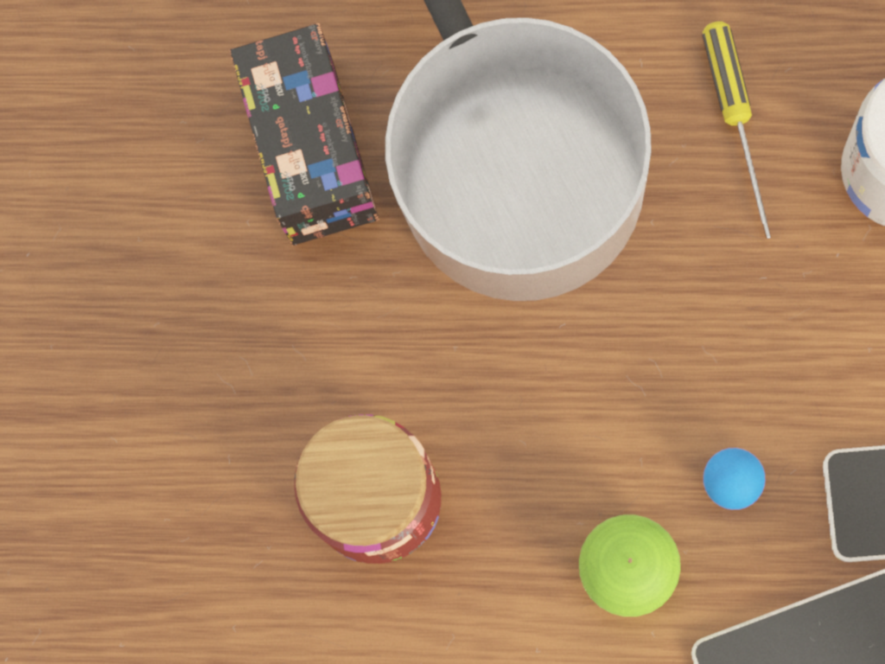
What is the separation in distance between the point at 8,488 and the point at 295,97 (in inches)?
12.94

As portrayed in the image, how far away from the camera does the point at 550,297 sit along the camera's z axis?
4.908ft

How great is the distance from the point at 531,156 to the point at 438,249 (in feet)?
0.450

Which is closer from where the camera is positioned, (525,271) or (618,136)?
(525,271)

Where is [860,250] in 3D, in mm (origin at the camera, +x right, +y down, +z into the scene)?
(280, -55, 1487)

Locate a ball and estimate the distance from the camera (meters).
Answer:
(734, 478), 1.424 meters

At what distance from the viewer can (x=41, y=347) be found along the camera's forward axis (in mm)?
1514

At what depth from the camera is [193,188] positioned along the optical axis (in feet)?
5.013

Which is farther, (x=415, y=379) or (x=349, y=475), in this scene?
(x=415, y=379)

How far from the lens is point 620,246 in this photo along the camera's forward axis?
4.848 ft

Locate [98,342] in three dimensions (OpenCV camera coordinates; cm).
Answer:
(-23.4, 0.7, 151.2)

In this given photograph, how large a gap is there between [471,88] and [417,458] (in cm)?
29.0

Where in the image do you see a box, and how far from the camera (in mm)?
(303,135), 1447 mm

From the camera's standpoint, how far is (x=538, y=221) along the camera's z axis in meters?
1.502

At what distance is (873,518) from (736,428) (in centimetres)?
10.6

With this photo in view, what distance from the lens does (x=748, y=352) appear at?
147.9 cm

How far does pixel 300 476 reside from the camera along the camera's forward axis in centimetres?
137.5

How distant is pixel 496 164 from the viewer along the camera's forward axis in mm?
1512
